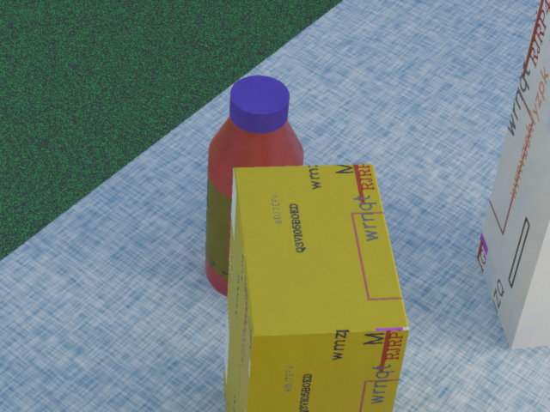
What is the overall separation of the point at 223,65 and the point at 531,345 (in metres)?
1.569

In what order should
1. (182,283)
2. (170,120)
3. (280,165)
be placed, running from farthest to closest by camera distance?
1. (170,120)
2. (182,283)
3. (280,165)

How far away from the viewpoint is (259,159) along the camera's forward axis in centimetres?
66.4

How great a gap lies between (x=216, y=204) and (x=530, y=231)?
0.538ft

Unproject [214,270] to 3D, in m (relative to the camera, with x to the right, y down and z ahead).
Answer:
(-0.034, 0.036, 0.729)

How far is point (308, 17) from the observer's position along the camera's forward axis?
2.348 meters

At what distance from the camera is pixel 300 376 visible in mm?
536

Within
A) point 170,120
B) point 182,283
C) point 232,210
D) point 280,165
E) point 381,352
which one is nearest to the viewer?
point 381,352

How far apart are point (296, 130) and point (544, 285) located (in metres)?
0.218

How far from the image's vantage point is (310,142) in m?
0.830

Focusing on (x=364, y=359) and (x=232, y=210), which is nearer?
(x=364, y=359)

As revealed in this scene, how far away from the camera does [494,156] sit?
830 millimetres

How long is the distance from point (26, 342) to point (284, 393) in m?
0.213

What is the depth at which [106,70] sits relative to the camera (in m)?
2.213

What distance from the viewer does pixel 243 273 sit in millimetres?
545

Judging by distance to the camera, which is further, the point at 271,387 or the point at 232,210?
the point at 232,210

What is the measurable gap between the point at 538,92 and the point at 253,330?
8.60 inches

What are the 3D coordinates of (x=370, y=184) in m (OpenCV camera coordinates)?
(0.042, -0.009, 0.576)

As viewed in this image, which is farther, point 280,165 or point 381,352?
point 280,165

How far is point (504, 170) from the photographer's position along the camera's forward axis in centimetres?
70.7

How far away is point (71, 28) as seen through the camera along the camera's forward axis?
228.7 centimetres

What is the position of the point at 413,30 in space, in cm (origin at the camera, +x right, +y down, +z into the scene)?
(9.7, -12.3, 91.6)

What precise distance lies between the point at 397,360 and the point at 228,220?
0.183m
